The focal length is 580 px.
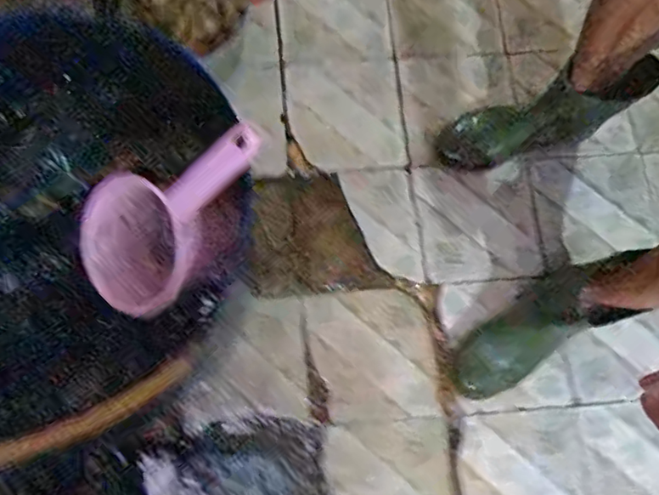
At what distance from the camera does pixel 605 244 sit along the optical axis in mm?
972

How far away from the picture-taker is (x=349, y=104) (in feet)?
3.227

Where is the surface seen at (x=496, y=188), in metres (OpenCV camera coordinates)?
(0.273, -0.097, 0.972)

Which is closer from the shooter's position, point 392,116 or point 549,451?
point 549,451

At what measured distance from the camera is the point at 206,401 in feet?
2.783

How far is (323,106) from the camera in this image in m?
0.974

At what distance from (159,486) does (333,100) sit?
66.1 centimetres

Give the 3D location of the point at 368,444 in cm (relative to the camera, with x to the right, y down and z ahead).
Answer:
(5.8, 30.0, 88.9)

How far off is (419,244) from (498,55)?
0.380 metres

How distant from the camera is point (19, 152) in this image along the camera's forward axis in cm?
80.4

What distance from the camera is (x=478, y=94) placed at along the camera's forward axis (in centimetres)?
102.6

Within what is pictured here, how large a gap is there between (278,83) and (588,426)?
73.4 centimetres

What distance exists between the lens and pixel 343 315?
3.015 ft

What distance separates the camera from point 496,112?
3.223ft

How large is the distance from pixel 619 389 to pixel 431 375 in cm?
28.5

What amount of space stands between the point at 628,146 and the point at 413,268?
0.449 meters

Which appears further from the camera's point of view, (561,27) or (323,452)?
(561,27)

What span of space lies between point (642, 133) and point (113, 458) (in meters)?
1.019

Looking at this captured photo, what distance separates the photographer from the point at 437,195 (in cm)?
96.7

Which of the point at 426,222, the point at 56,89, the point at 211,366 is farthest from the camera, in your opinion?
the point at 426,222

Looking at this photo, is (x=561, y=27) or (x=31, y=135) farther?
(x=561, y=27)

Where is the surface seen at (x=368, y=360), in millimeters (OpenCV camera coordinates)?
(60, 177, 916)

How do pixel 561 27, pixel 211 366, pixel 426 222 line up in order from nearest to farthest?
1. pixel 211 366
2. pixel 426 222
3. pixel 561 27
